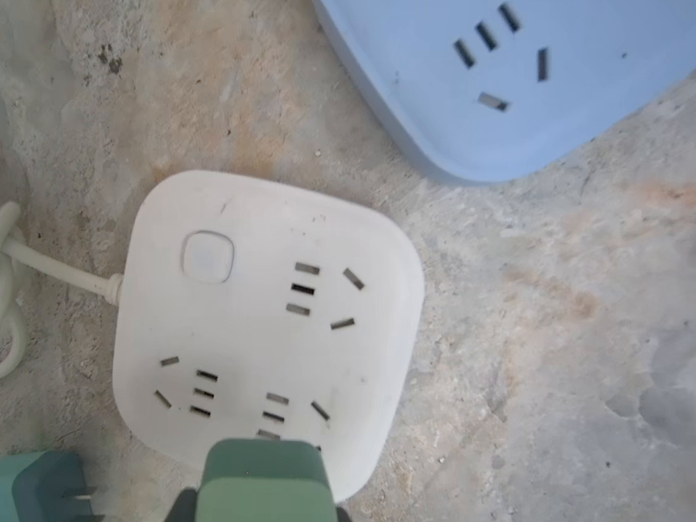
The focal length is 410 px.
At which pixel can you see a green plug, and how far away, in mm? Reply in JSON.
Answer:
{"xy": [261, 472], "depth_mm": 85}

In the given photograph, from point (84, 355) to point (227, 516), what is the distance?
131 mm

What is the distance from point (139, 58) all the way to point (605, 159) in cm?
16.6

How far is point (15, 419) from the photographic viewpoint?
0.166 meters

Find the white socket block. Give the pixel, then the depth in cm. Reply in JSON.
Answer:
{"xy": [257, 298], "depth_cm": 12.9}

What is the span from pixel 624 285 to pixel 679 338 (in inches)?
0.91

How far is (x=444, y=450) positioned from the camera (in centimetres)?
16.7

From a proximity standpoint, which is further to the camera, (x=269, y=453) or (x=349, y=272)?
(x=349, y=272)

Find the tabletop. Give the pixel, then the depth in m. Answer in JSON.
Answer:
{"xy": [577, 362], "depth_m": 0.163}

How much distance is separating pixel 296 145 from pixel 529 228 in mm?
84

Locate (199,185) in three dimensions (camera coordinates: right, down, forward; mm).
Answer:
(-48, -22, 125)

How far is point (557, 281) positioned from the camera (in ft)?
0.525

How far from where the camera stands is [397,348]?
5.22 inches

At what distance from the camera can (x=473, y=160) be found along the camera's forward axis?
125 mm

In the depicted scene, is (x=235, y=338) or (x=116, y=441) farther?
(x=116, y=441)

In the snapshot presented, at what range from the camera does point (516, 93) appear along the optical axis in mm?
123

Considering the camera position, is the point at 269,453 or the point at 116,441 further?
the point at 116,441

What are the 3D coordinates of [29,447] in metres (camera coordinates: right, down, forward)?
(-0.153, 0.084, 0.167)

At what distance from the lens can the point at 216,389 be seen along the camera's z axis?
13.3 centimetres

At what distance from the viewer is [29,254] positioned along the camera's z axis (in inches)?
5.55
